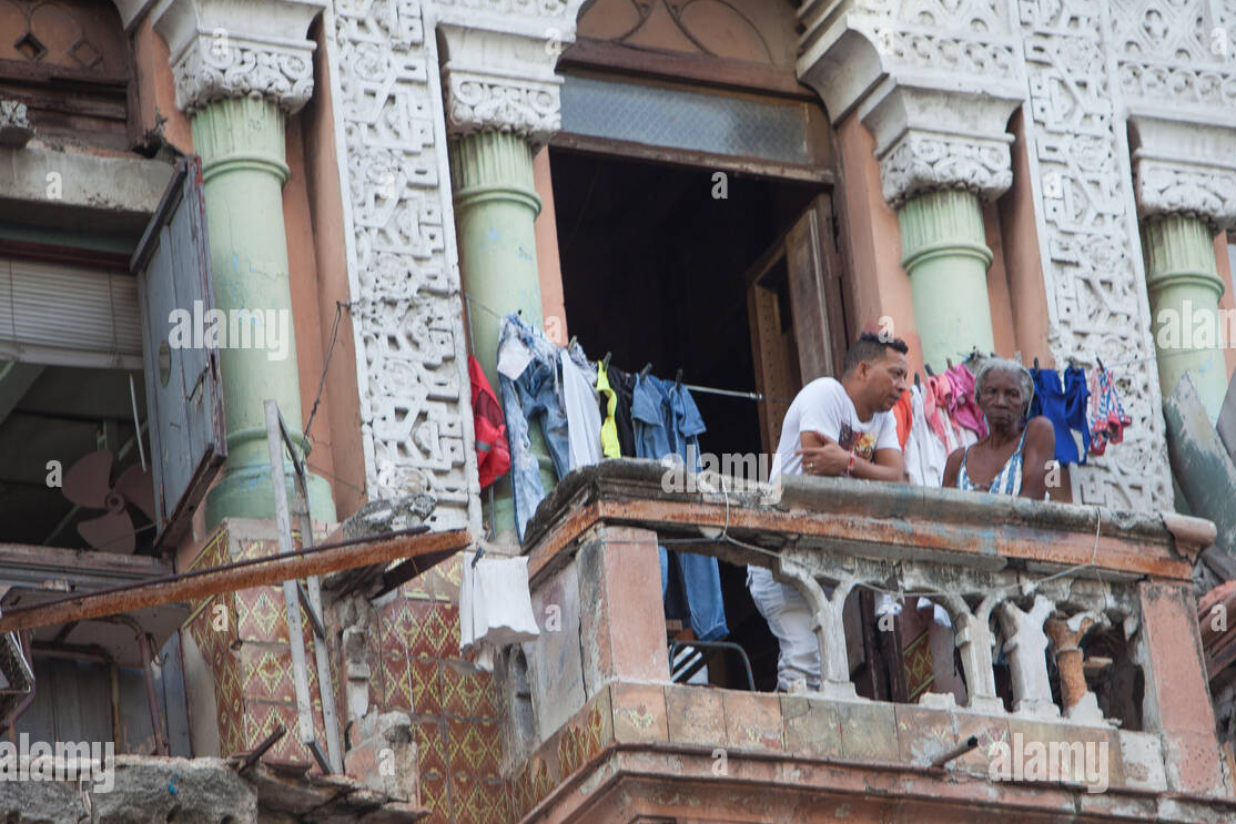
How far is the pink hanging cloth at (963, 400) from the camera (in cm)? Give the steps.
Edge pixels: (960, 362), (977, 437)
Physical size ≈ 34.0 cm
Size in pixels = √((977 - 960)² + (437 - 362)²) = 77 px
Focal length ≈ 3330 px
Distance from the camera = focal length · physical size / size in pixels = 3330 · 34.0 / 77 = 1470.4 cm
